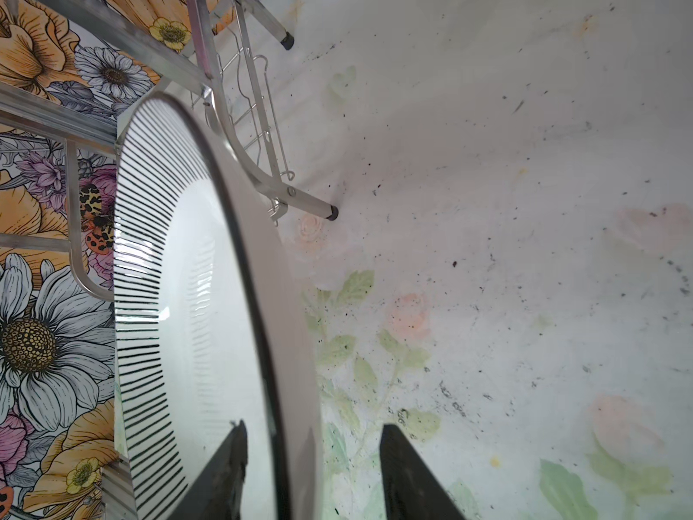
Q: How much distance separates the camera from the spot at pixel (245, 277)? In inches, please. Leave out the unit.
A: 2.8
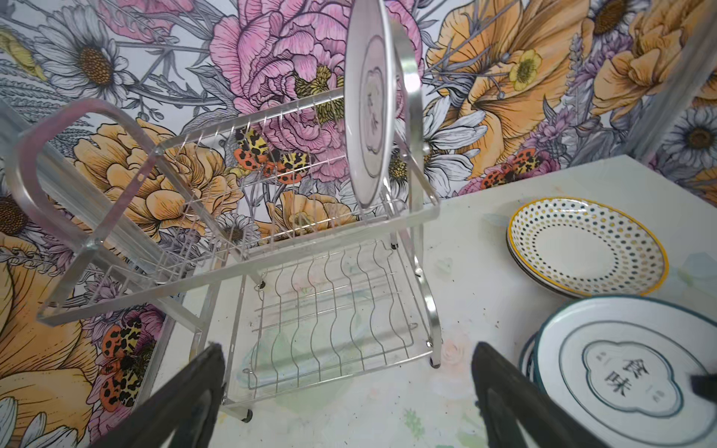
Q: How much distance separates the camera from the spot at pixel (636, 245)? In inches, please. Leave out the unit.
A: 16.4
